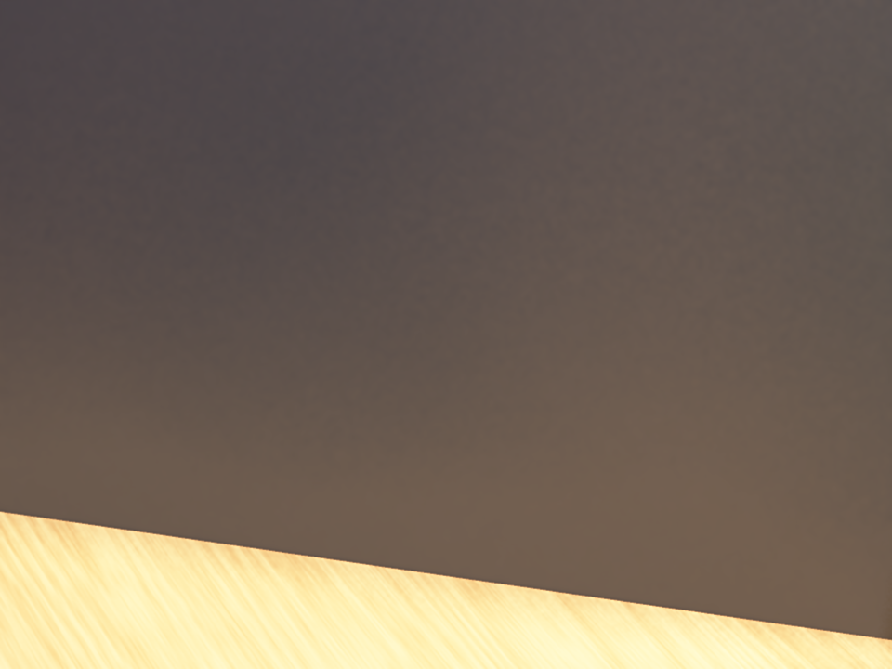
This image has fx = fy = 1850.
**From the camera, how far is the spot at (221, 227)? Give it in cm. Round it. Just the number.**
45

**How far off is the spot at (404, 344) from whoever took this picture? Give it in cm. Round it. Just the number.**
46

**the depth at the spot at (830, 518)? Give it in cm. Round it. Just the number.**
47

